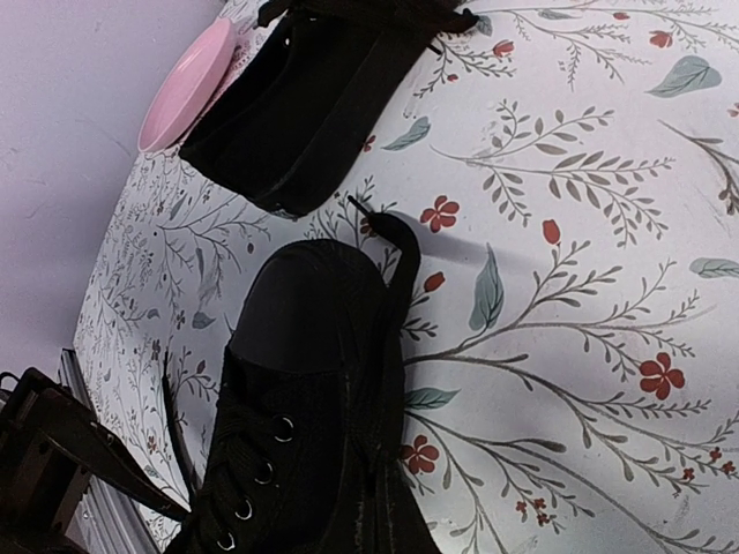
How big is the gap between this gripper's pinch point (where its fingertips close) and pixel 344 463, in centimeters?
2.7

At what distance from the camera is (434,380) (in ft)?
0.459

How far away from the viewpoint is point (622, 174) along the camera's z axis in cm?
11.7

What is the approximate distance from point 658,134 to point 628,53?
0.044 meters

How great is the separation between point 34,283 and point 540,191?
0.725 m

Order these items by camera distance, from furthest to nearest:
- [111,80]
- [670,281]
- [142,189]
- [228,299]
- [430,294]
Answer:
[111,80] → [142,189] → [228,299] → [430,294] → [670,281]

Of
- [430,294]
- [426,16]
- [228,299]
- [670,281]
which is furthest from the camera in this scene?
[228,299]

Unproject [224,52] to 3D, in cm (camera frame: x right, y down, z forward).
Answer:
(-15.7, -23.8, 35.6)

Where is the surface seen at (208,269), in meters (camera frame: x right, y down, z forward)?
(-0.115, -0.004, 0.263)

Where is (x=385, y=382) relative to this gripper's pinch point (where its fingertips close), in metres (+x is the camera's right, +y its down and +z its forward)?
(0.003, -0.016, 0.036)

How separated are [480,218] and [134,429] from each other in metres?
0.320

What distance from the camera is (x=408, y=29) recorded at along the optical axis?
7.08 inches

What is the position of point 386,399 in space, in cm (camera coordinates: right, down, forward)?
(0.5, 4.2, 12.8)

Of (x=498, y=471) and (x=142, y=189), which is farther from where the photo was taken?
(x=142, y=189)

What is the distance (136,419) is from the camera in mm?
282

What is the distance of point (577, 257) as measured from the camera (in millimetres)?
121

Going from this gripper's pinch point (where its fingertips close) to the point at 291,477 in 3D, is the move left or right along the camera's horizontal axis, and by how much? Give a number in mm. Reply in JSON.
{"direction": "left", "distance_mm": 27}

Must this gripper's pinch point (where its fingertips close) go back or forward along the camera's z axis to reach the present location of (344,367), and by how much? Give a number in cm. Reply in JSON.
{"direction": "forward", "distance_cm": 2.9}

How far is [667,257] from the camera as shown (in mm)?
101

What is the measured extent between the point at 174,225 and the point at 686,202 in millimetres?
366

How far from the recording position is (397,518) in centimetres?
6.6

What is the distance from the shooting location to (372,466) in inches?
3.59

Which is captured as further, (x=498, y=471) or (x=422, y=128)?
(x=422, y=128)

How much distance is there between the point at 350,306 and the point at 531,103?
4.48 inches

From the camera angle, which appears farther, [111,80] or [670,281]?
[111,80]

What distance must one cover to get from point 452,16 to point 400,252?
0.445 feet

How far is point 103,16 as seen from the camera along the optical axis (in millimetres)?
458
